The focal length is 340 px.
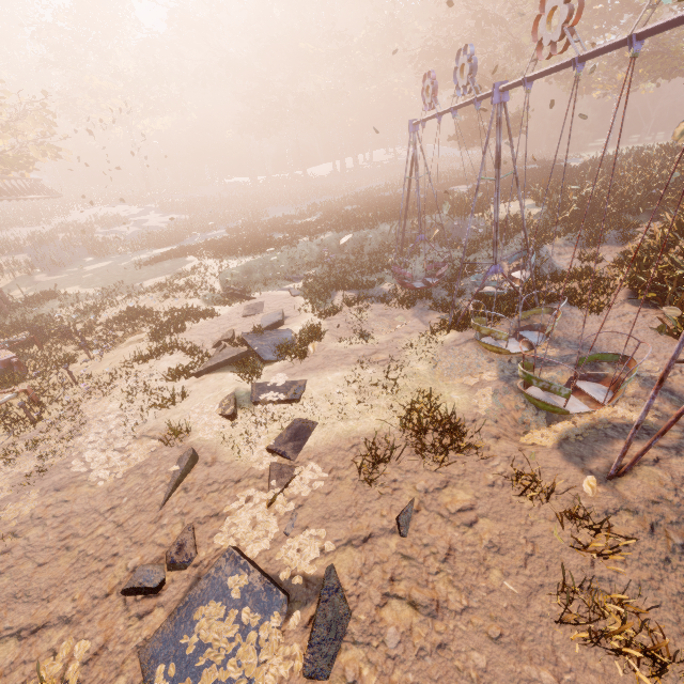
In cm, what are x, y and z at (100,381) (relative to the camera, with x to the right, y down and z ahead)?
(-793, 128, 1125)

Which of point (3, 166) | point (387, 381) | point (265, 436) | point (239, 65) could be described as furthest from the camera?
point (239, 65)

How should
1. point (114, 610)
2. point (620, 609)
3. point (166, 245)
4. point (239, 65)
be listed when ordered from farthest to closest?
point (239, 65), point (166, 245), point (114, 610), point (620, 609)

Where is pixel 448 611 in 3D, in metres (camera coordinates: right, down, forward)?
(1.35, 3.43, 4.35)

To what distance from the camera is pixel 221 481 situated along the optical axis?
6.93 m

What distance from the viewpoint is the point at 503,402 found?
7812 mm

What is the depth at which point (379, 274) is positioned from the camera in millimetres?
17250

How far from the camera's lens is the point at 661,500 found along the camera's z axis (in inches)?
203

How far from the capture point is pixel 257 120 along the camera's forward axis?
169ft

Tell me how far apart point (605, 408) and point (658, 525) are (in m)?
3.01

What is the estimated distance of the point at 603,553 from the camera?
463cm

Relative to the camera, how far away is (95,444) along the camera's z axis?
8.35m

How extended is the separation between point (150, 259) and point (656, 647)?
31.5m

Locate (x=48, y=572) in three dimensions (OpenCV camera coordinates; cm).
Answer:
(-495, 389, 577)

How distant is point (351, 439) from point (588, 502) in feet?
13.7

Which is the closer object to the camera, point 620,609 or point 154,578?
point 620,609

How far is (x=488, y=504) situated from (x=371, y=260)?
15.4m

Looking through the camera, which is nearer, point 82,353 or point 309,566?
point 309,566

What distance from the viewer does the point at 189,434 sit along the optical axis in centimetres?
848

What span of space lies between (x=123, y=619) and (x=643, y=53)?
173 feet

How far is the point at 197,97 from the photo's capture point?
68500 millimetres

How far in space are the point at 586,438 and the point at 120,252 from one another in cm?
3935

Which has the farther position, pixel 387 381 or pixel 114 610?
pixel 387 381
